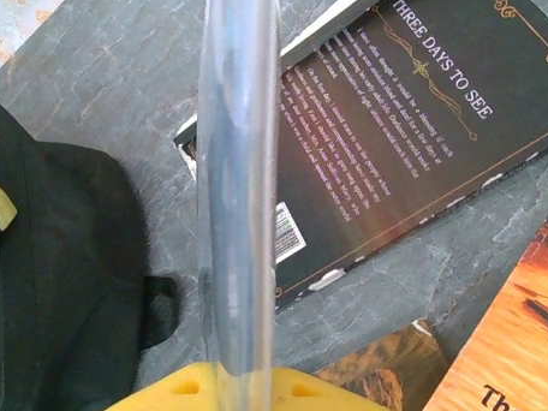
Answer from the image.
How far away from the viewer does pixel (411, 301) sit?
24.3cm
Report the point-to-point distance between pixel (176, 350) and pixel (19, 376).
10.0cm
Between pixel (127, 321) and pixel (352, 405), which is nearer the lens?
pixel (352, 405)
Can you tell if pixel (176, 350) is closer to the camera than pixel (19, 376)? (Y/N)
N
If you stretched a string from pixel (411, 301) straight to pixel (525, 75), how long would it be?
12.4cm
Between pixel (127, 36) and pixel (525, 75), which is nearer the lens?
pixel (525, 75)
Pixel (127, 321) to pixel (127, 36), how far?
25.4cm
